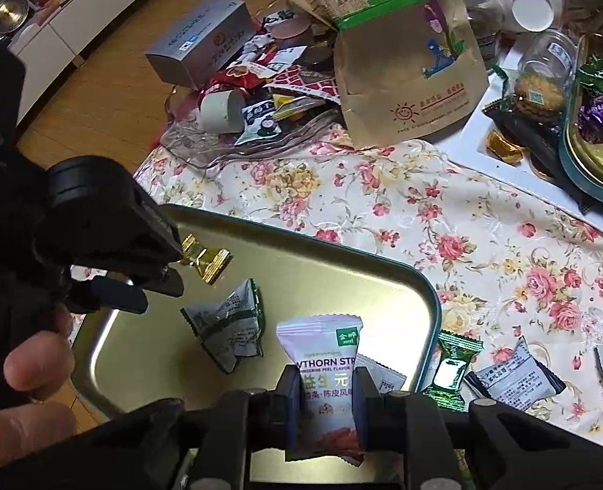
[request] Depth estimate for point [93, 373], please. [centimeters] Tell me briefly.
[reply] Seen from the camera, point [93, 373] lies at a depth of 33.8 centimeters.
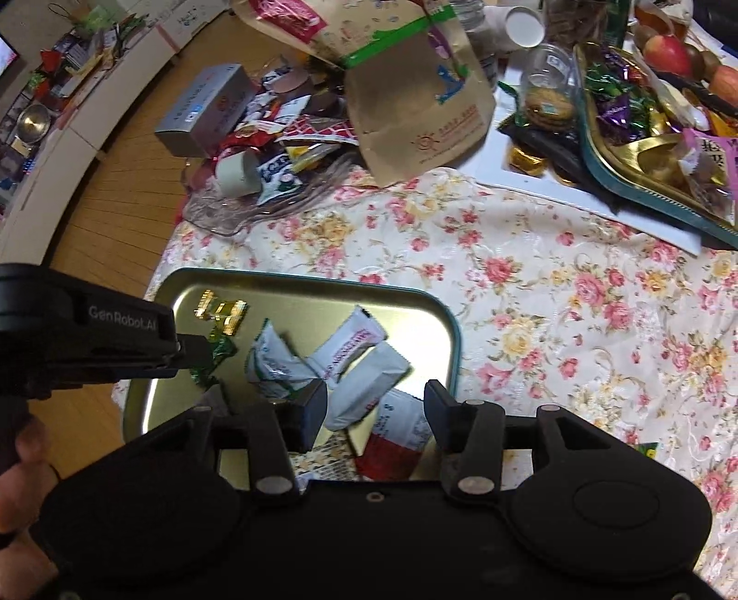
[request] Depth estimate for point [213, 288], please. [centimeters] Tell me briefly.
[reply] Seen from the camera, point [213, 288] lies at a depth of 32.1 centimeters.
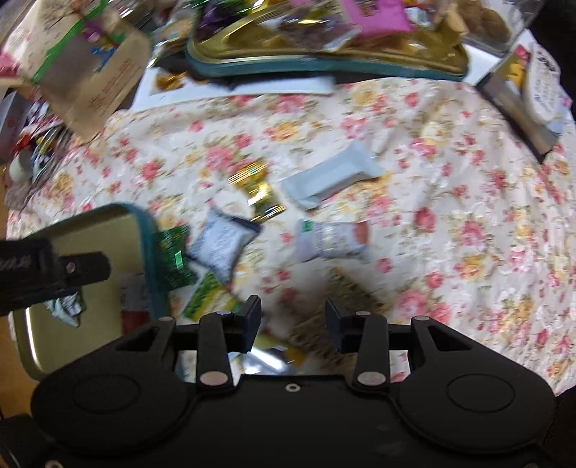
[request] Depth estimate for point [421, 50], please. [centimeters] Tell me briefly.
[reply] Seen from the camera, point [421, 50] lies at a depth of 20.8 centimeters.
